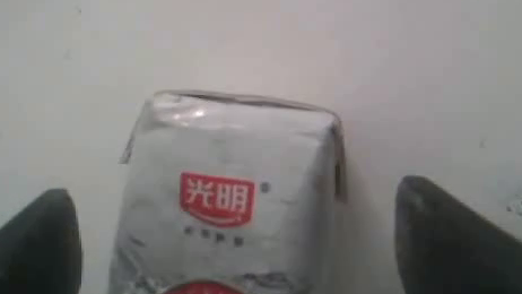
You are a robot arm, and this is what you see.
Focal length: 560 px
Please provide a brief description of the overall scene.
A silvery-white, box-shaped package with printed branding rests on a plain, pale surface. The dark fingers of a gripper are visible on either side of it, at the left and right edges of the image. The picture is somewhat blurred, and the surroundings are largely empty.
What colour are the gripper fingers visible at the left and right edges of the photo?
Black or very dark grey.
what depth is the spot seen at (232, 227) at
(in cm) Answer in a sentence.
Relative to the camera, the spot seen at (232, 227) sits at a depth of 11.8 cm.
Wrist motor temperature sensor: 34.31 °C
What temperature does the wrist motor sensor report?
The wrist motor sensor reports a temperature of 34.31 °C.
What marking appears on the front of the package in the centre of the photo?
A red logo with white Chinese characters.
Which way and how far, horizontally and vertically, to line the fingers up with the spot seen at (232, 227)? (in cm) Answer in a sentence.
Relative to where the gripper currently aims, the spot seen at (232, 227) lies 0.0 cm to the right and 0.3 cm up.
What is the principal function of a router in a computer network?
A router forwards data packets between different computer networks.
